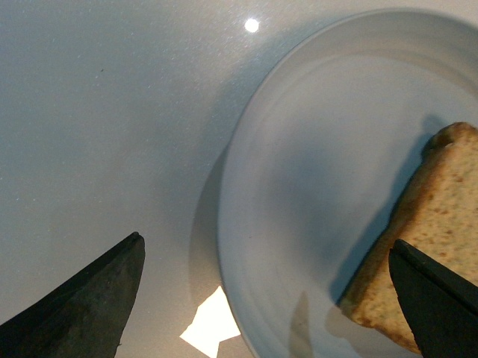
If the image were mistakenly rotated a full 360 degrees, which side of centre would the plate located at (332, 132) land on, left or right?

right

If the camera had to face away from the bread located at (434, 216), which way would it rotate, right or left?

left

